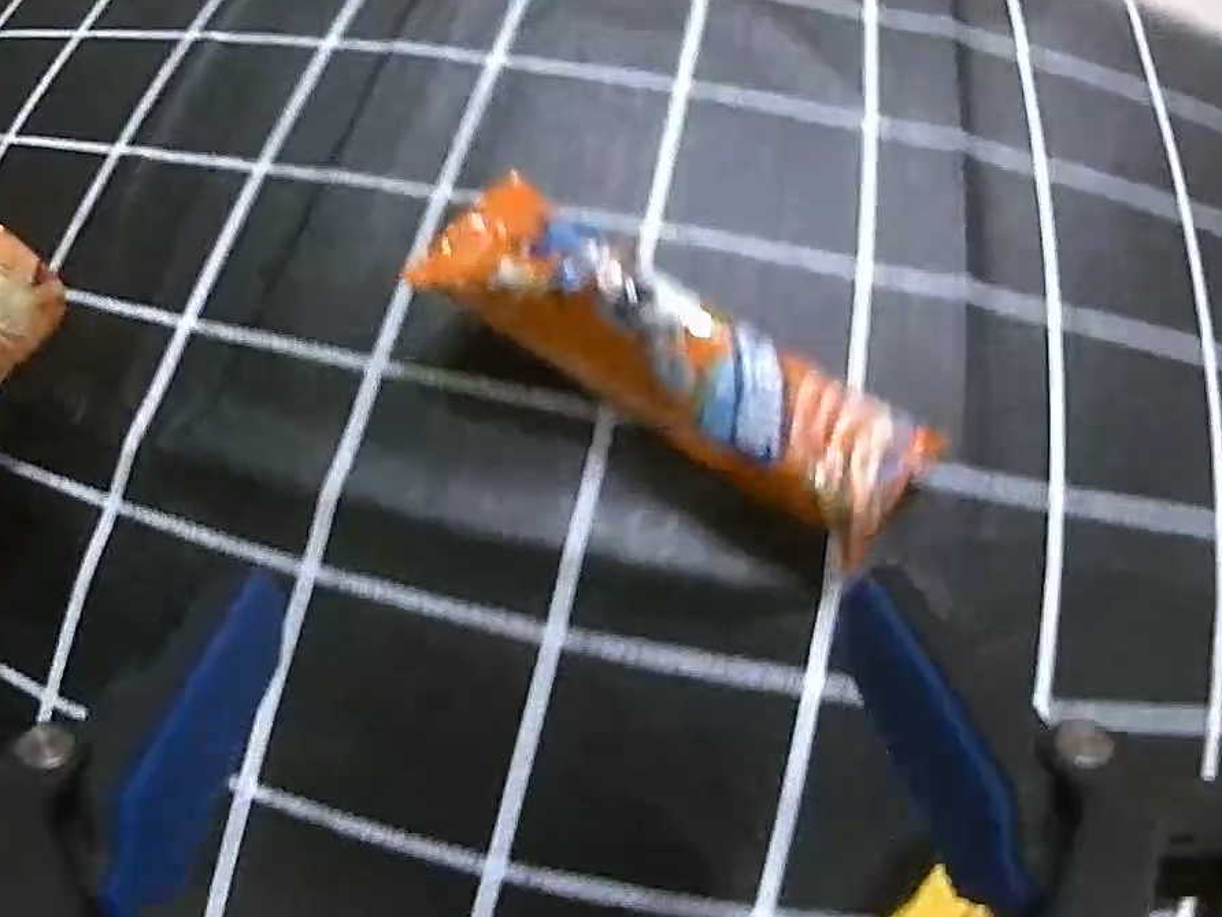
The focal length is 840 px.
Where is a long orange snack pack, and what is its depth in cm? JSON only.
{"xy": [751, 409], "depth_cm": 14.7}
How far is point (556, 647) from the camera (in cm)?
15.2
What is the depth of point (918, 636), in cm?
8.9
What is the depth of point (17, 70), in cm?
23.5
